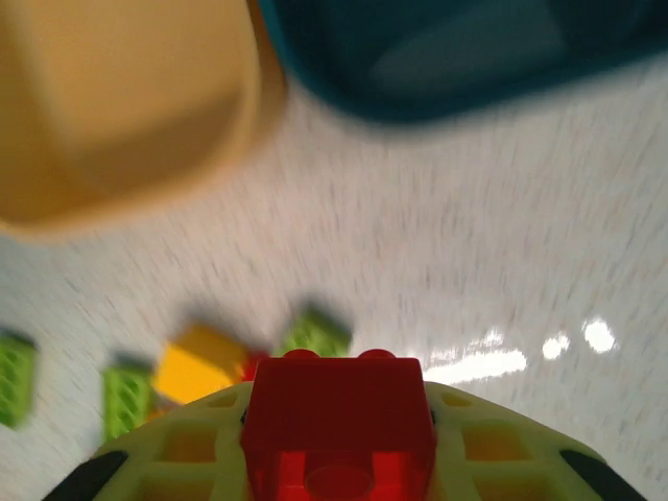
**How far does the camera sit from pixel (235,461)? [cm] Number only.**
5.9

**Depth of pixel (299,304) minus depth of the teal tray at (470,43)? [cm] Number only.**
4.8

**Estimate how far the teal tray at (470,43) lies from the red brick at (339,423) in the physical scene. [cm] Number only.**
18.4

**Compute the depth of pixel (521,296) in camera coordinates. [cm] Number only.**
20.7

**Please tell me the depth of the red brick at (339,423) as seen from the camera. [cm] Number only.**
6.2

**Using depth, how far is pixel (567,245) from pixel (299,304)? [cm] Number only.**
14.2

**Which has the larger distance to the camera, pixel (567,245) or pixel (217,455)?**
pixel (567,245)

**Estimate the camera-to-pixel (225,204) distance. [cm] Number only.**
22.9

